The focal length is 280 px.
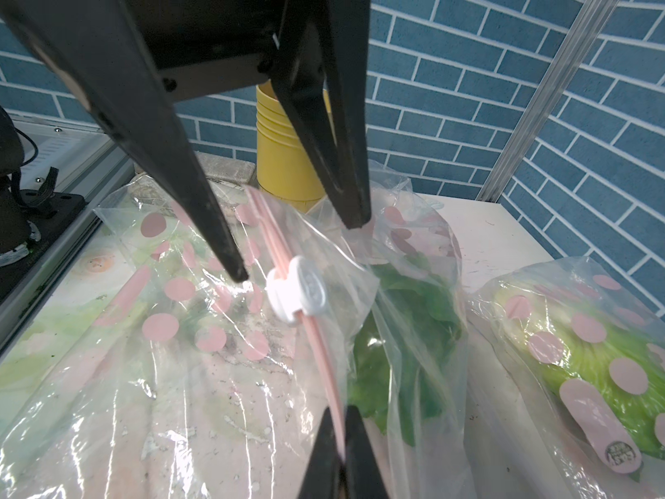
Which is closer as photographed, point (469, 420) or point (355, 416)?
point (355, 416)

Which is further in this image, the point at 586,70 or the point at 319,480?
the point at 586,70

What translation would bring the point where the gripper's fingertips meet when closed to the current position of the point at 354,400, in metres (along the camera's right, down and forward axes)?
(0.012, 0.037, 0.083)

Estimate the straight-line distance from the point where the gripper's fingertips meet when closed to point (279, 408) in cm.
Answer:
16.2

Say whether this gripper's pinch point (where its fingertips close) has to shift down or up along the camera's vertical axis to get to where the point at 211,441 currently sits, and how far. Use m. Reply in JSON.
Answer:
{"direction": "down", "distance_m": 0.081}

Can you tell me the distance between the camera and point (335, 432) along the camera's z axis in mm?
79

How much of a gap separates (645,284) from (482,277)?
21.4cm

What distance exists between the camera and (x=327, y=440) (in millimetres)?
75

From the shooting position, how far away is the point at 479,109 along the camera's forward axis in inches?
21.97

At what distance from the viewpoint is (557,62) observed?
51.4 cm

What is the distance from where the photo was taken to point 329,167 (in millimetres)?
125

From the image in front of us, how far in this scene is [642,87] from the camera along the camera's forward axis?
413 mm

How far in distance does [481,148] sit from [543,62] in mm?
160

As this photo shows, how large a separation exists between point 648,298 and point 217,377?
561mm

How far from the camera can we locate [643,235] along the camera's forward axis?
15.66 inches

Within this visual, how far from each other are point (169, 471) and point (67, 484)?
59mm

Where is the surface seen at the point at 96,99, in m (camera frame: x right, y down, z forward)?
(-0.053, -0.031, 0.064)

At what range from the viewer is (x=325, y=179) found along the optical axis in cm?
12.9

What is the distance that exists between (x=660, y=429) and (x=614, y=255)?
32.3 centimetres

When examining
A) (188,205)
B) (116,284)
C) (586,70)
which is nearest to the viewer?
(188,205)

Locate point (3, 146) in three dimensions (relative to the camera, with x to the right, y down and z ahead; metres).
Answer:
(-0.267, -0.077, 0.232)

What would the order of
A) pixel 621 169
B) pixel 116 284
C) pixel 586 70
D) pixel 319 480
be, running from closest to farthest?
pixel 319 480
pixel 116 284
pixel 621 169
pixel 586 70

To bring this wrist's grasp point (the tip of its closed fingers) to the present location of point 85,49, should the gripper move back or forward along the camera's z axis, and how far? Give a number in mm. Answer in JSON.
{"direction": "back", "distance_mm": 34}

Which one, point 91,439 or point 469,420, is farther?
point 469,420

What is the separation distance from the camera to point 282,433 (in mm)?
219

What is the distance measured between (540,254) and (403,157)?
31.2 centimetres

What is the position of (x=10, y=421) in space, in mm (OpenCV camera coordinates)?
(-226, 112, 194)
